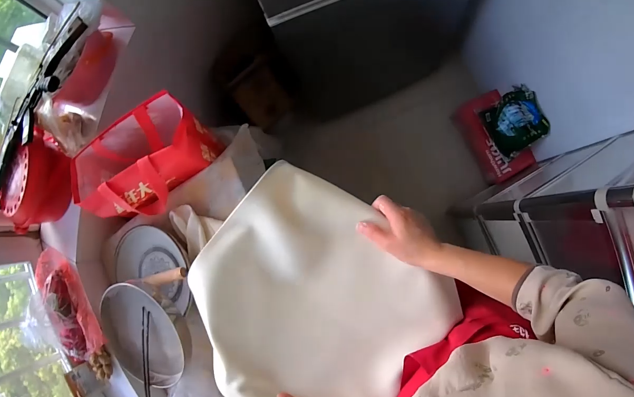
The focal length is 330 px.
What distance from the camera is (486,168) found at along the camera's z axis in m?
1.193

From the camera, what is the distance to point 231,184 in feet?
2.210

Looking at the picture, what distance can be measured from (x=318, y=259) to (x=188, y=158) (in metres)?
0.328

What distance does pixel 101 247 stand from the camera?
729 millimetres

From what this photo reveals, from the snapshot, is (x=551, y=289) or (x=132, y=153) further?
(x=132, y=153)

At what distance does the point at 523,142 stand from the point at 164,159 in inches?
46.54

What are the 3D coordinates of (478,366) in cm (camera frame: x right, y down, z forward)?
(15.0, 16.3, 25.3)

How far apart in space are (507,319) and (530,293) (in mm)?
147

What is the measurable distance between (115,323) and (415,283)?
686mm

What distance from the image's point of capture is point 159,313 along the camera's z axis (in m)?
0.628

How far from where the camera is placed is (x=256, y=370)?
0.446 metres

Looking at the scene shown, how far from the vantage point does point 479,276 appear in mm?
377

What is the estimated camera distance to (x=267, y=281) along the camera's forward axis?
449mm

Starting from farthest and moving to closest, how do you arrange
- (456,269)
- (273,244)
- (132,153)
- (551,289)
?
(132,153)
(273,244)
(456,269)
(551,289)

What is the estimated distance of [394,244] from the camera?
42.5 cm

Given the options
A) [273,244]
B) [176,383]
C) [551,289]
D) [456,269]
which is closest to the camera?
[551,289]

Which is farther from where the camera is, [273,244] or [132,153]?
[132,153]

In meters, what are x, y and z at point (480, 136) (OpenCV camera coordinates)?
(0.649, -0.257, 1.175)

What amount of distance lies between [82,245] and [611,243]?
46.81 inches

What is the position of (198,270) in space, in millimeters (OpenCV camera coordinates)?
(-179, 103, 451)

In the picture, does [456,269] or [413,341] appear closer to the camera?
[456,269]

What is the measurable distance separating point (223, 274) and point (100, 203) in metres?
0.371

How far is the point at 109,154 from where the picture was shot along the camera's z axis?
2.117ft
